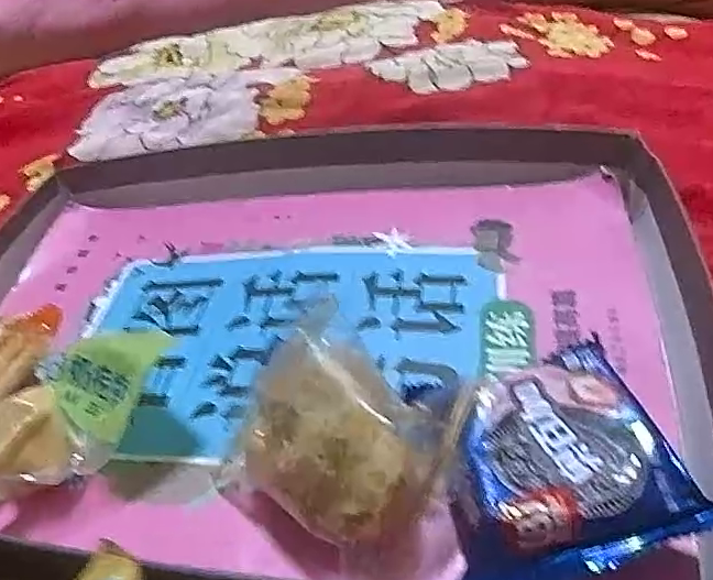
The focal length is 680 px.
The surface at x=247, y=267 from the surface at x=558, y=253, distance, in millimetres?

130 millimetres.

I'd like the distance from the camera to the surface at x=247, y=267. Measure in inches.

11.3 inches.

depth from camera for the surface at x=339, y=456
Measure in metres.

0.163 metres.

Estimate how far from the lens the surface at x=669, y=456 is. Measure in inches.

6.1 inches.

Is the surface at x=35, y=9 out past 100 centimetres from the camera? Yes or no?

No.

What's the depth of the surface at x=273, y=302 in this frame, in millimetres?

264 millimetres.

